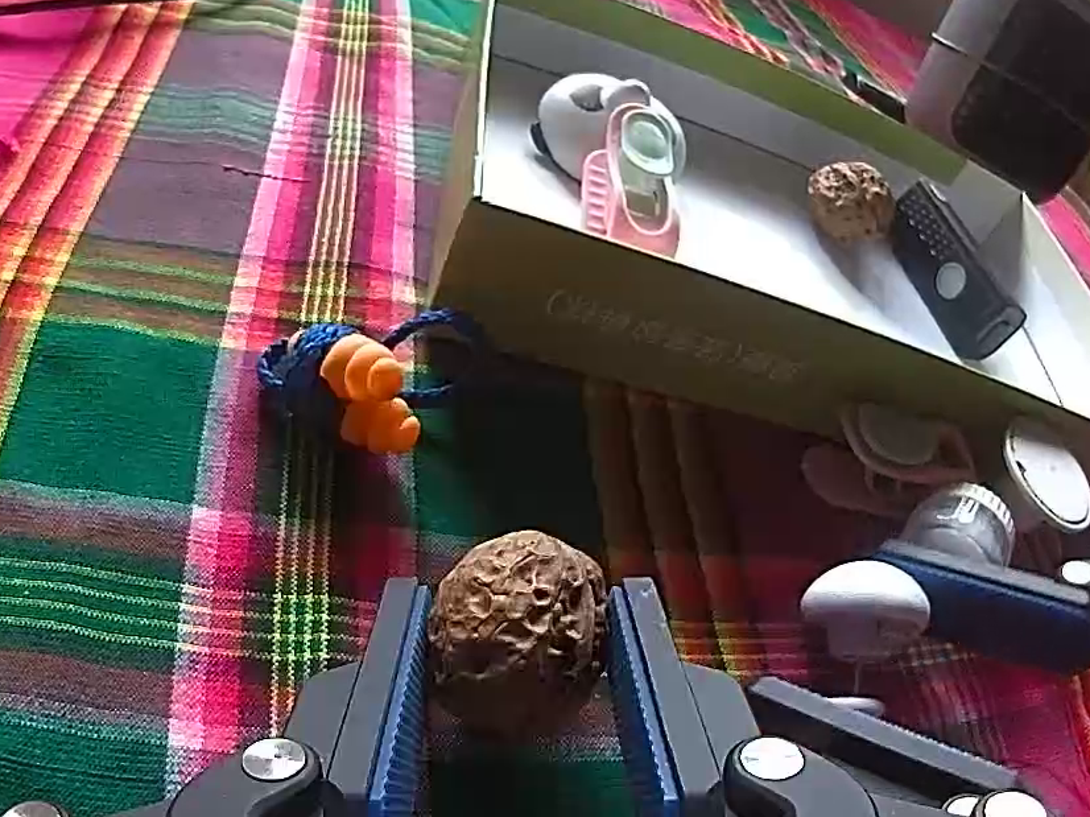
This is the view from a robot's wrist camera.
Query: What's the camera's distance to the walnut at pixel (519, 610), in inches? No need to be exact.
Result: It's 4 inches away.
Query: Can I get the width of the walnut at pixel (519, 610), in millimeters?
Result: 24 millimeters wide.
